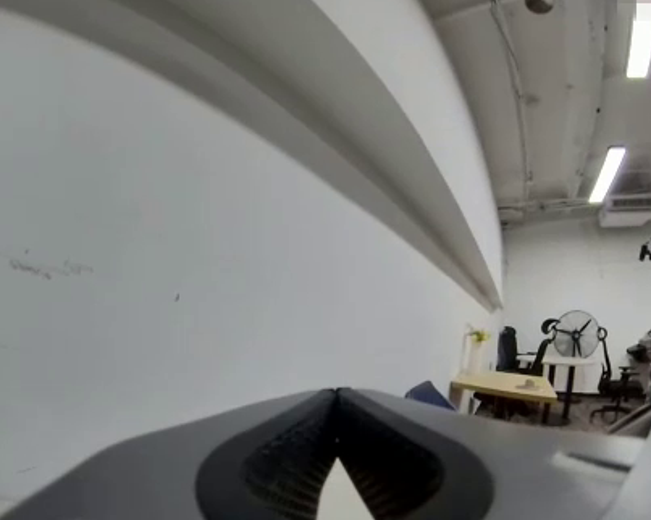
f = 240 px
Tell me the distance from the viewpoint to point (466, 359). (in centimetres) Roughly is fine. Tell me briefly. Seen from the camera, point (466, 359) lies at a depth of 146 centimetres.
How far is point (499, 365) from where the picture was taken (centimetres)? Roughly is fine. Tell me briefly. From where the picture was taken, point (499, 365) is about 281 centimetres away.
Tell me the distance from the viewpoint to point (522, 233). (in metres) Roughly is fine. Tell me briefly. Relative to the camera, point (522, 233) sits at a depth of 3.58 metres.
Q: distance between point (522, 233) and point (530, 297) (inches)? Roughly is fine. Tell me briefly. Point (522, 233) and point (530, 297) are 45 inches apart.
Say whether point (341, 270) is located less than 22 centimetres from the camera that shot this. No.
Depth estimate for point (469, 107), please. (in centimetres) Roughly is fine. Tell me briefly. From where the picture was taken, point (469, 107) is about 170 centimetres away.
